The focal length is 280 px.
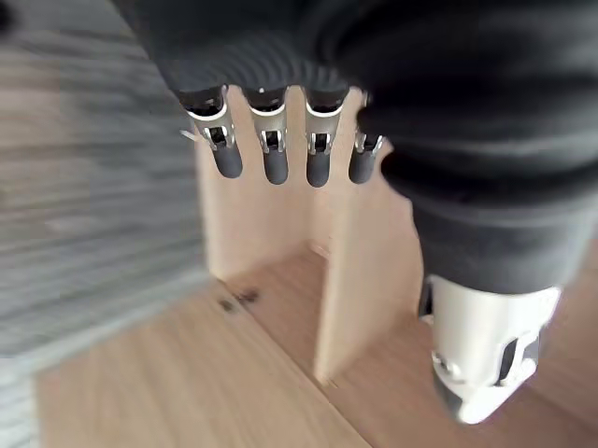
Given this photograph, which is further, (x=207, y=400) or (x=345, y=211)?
(x=207, y=400)

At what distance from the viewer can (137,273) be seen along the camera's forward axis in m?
0.701

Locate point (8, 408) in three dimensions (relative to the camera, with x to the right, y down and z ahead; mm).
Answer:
(-655, 386, 603)

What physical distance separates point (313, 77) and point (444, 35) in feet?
0.135

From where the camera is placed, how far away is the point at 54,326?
0.616 metres

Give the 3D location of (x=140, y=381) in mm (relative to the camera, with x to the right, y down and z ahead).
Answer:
(-315, 281, 535)

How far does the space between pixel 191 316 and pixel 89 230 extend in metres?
0.282

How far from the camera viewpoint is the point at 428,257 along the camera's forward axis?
0.061 meters

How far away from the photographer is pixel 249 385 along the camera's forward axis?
0.524 meters

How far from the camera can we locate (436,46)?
1.67 inches

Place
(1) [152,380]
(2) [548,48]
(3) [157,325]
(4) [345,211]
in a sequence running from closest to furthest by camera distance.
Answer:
1. (2) [548,48]
2. (4) [345,211]
3. (1) [152,380]
4. (3) [157,325]

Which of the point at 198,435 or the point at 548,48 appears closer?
the point at 548,48

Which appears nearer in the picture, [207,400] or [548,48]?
[548,48]

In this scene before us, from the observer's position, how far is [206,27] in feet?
0.204

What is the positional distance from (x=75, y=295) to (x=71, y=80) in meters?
0.435

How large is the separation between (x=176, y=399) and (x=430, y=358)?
1.659 feet

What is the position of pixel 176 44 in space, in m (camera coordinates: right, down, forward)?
(-0.031, -0.045, 0.067)

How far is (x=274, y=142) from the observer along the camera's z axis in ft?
0.552

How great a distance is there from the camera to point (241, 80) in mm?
78

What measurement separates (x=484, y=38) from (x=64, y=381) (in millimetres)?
761

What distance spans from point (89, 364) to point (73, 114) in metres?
0.479

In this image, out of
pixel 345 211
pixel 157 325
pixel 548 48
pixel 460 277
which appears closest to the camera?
pixel 548 48

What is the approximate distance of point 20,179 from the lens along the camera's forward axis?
49.1 cm
